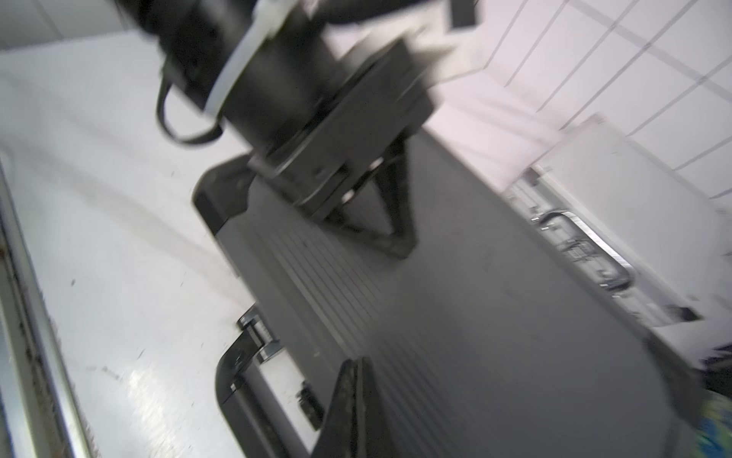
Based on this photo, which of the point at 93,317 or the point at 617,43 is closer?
the point at 93,317

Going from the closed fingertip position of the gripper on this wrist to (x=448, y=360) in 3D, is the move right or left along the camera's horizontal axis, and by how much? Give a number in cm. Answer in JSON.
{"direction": "right", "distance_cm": 5.4}

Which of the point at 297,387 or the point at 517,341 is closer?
the point at 517,341

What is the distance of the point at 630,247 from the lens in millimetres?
281

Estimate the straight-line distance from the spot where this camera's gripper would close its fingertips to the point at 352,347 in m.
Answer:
0.051

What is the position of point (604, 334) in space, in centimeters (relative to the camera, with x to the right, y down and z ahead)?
(17.5, 7.0, 18.1)

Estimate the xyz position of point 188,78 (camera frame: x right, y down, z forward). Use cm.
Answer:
(-6.3, -5.2, 9.4)

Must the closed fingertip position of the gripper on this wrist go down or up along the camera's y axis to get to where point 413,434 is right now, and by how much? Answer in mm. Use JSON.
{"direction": "down", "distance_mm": 48}

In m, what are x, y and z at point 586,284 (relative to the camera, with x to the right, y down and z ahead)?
(0.179, 0.040, 0.199)

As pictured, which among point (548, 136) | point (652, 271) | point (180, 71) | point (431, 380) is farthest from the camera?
point (548, 136)

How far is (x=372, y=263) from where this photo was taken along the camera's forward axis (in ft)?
0.560

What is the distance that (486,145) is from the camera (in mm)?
423

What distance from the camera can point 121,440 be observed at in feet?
0.578

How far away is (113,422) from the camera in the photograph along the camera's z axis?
179 millimetres

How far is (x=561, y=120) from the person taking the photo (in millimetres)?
474

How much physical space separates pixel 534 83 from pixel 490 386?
1.773ft

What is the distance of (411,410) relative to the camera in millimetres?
136

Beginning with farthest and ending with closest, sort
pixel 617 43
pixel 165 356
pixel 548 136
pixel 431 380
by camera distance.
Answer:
1. pixel 548 136
2. pixel 617 43
3. pixel 165 356
4. pixel 431 380

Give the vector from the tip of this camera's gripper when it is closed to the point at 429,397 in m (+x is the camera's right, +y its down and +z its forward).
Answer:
(0.039, 0.036, 0.046)

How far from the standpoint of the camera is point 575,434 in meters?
0.147

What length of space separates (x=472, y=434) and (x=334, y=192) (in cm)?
14.0

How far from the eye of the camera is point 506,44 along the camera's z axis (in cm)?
49.0

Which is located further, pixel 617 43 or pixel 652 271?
pixel 617 43

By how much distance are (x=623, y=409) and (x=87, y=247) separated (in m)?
0.423

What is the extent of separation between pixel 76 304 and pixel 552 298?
371 mm

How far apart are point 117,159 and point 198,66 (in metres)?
0.272

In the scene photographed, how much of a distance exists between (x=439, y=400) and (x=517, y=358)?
0.200 feet
